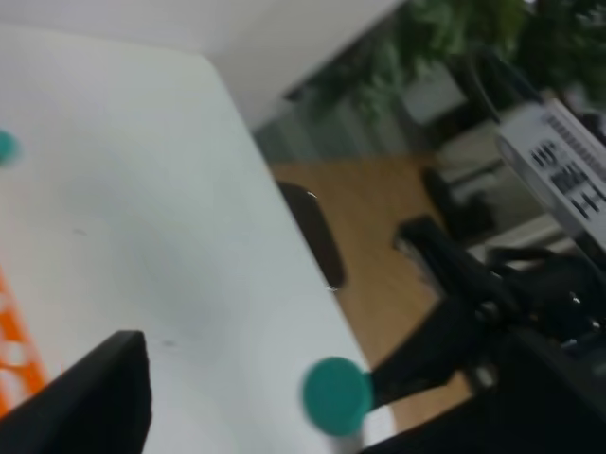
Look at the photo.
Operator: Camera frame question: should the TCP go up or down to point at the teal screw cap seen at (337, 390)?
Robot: down
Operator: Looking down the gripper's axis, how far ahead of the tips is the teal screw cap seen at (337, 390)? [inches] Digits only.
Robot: 2.1
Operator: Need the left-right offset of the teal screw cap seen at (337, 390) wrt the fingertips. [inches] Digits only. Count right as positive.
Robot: 0.3
